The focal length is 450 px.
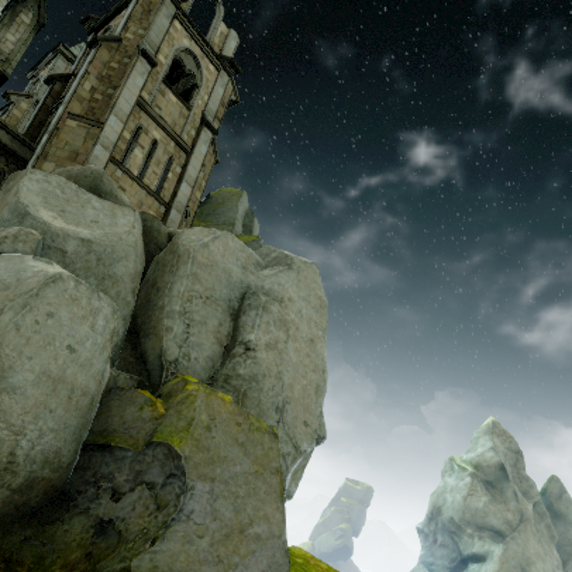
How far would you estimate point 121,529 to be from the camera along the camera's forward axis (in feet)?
30.0

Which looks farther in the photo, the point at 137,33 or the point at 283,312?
the point at 137,33

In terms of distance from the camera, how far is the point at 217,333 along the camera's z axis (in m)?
16.2

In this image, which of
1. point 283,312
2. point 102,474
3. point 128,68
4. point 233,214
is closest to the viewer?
point 102,474

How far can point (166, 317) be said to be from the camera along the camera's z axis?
1519 cm

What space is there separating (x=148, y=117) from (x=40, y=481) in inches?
704

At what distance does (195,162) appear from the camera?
78.2 feet

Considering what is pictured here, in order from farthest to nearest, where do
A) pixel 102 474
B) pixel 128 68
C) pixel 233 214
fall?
pixel 233 214
pixel 128 68
pixel 102 474

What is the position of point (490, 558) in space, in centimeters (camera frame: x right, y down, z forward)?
(2215, 2953, 4498)

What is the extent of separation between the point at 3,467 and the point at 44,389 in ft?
5.63

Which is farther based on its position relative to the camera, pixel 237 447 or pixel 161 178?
pixel 161 178

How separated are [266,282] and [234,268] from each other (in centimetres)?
157

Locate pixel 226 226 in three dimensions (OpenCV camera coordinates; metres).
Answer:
(-3.37, -3.13, 25.86)

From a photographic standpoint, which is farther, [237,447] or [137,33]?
[137,33]

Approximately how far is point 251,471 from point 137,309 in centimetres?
797

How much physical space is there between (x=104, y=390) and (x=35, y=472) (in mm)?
3105

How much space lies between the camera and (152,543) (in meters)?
8.73

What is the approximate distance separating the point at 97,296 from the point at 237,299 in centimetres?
698

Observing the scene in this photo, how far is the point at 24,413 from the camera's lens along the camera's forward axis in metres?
9.11

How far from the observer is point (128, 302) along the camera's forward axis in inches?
579

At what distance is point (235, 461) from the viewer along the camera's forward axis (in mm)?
10839

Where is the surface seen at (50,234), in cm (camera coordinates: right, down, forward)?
(-665, -135, 1301)

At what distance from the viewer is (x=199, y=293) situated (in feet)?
52.8
